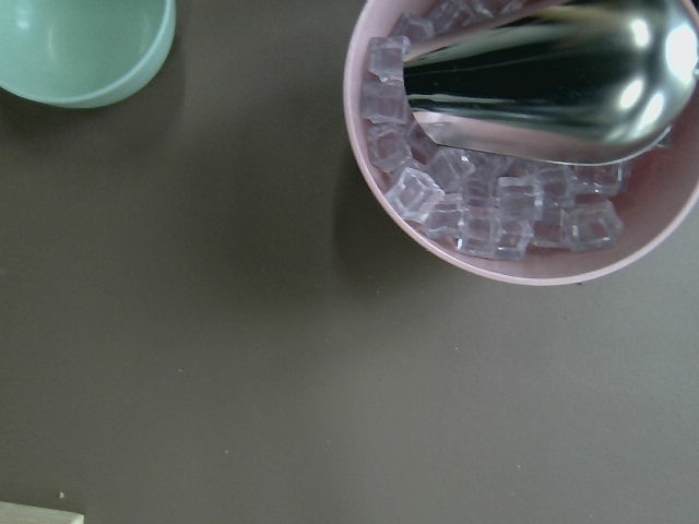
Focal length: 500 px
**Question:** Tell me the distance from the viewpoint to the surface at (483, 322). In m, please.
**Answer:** 0.354

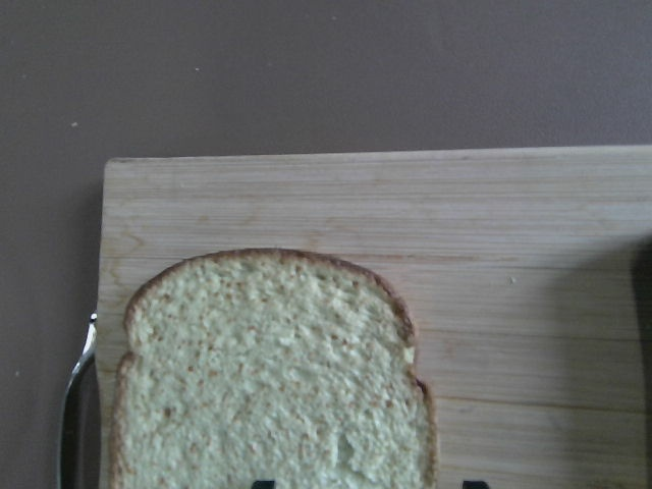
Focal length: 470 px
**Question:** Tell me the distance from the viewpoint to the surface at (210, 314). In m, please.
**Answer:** 0.165

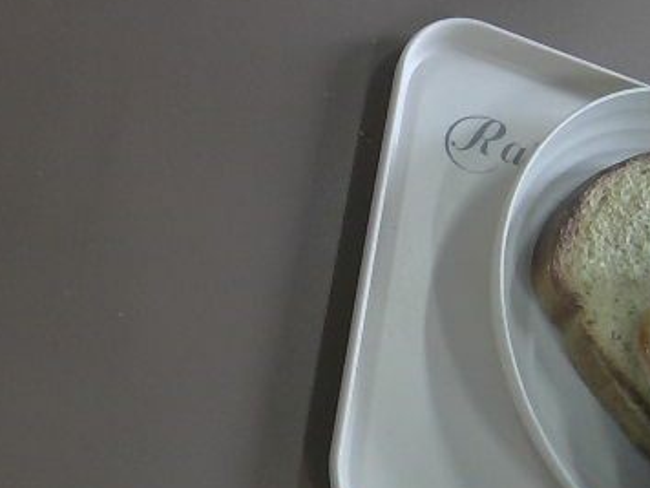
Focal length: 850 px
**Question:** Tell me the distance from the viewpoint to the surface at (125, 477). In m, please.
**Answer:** 0.298

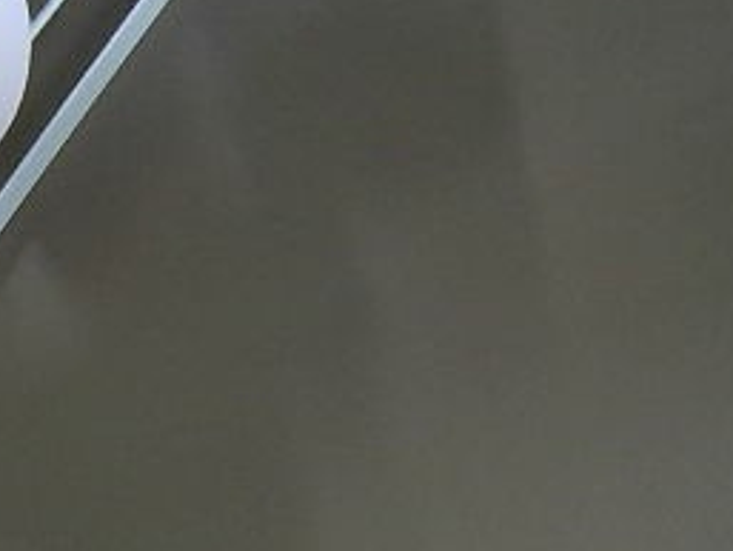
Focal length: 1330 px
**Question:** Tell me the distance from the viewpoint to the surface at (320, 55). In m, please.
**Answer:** 0.428

